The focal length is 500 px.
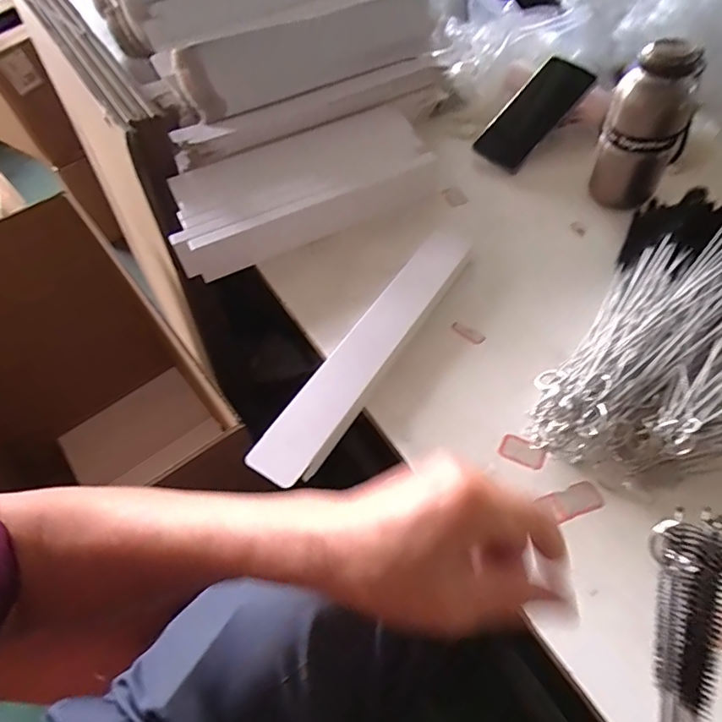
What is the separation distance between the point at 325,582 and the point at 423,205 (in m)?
0.485

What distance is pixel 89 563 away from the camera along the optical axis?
288mm

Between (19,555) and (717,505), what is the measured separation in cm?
46.6

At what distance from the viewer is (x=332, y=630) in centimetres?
39.7

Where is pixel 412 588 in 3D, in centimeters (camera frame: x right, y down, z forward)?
(2.5, 11.1, 24.4)

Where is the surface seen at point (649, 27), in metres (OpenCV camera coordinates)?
(0.344, -0.397, 0.598)

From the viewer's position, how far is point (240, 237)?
21.83 inches

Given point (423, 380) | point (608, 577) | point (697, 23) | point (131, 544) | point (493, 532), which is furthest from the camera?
point (697, 23)

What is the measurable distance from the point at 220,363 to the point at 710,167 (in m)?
0.901

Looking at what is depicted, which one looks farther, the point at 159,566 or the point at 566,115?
the point at 566,115

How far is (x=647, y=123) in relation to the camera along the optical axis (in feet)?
1.674

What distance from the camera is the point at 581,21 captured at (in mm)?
661

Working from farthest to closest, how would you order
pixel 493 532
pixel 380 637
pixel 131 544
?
pixel 380 637 > pixel 131 544 > pixel 493 532

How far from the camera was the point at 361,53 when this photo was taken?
640 mm

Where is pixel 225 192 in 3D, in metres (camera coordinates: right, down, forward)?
(-0.157, -0.195, 0.582)

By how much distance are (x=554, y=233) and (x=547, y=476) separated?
30.0cm

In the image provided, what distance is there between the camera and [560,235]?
575 millimetres

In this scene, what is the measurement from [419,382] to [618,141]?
0.333 metres

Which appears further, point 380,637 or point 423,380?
point 423,380

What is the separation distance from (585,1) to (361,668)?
0.810m

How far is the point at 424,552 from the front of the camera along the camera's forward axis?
241mm

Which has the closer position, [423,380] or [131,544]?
[131,544]

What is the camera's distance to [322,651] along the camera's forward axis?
39.2 centimetres
